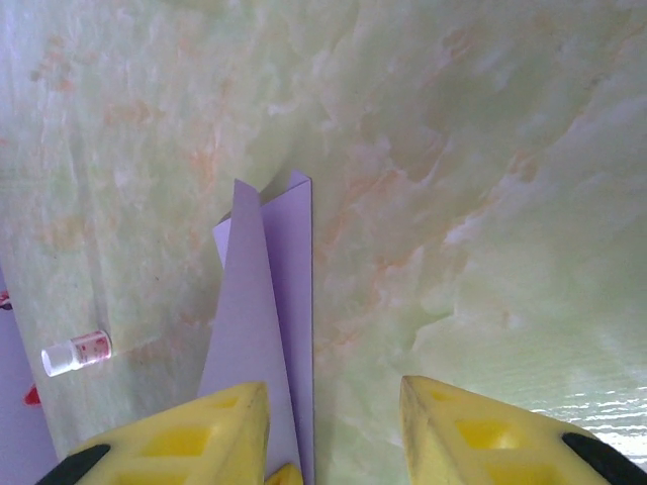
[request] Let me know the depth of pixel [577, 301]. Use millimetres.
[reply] Roughly 126 millimetres.
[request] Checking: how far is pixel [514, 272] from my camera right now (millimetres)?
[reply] Roughly 136 millimetres.
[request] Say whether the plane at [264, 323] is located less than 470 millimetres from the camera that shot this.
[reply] Yes.
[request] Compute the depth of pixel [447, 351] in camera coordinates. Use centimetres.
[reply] Roughly 15.7 centimetres.
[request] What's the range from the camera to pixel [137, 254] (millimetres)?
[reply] Roughly 314 millimetres.
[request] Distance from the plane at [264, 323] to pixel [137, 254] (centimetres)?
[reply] Roughly 17.3 centimetres.
